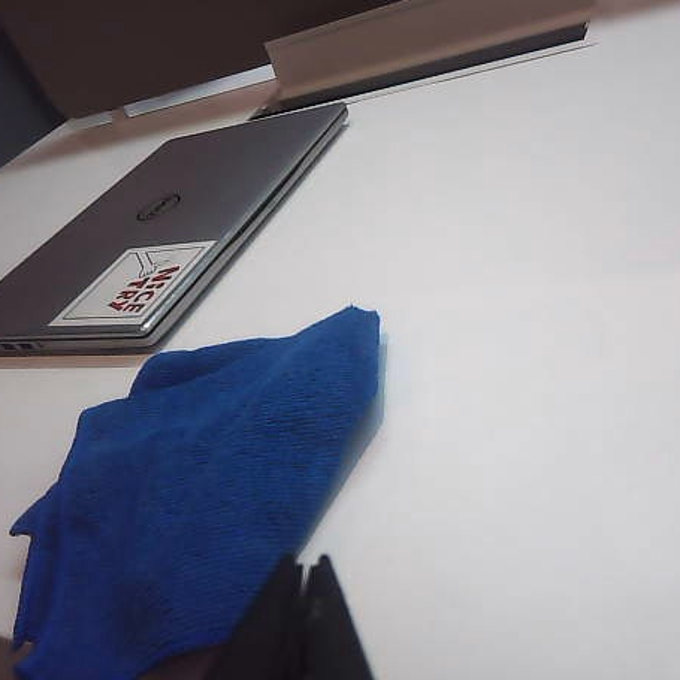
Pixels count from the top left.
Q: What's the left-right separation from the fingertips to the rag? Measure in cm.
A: left 6 centimeters
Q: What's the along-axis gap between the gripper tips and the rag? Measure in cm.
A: 13 centimeters
